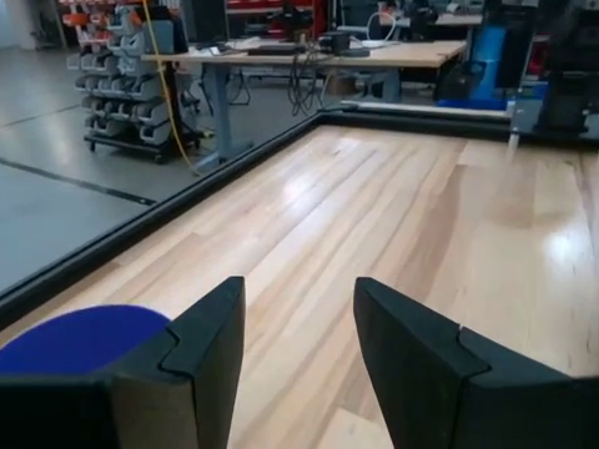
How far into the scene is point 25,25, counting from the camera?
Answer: 5.054 m.
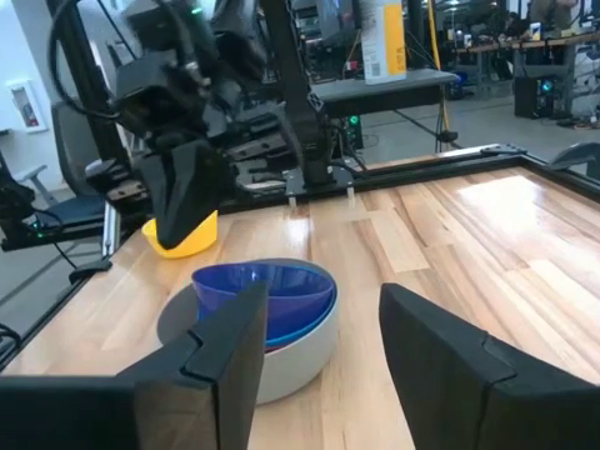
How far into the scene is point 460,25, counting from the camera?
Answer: 4.091 m.
